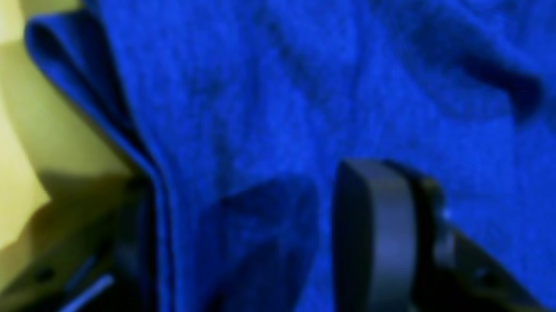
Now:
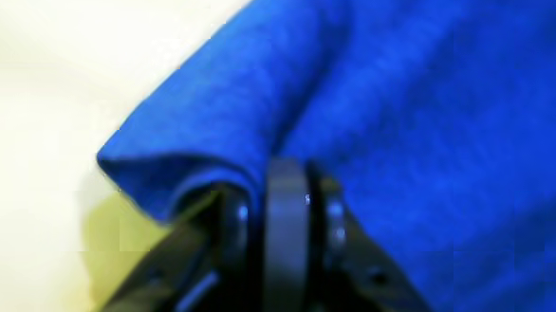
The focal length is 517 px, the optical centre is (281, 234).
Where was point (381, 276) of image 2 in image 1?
on the gripper
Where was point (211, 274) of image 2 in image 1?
on the gripper
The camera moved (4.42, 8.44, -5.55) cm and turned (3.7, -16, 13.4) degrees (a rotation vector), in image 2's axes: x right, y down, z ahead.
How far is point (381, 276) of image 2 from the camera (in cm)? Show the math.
In image 1: it moves with the camera, so can't triangulate
Estimated depth ≈ 8.9 cm
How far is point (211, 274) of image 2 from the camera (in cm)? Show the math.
In image 1: it moves with the camera, so can't triangulate
Estimated depth ≈ 9.3 cm
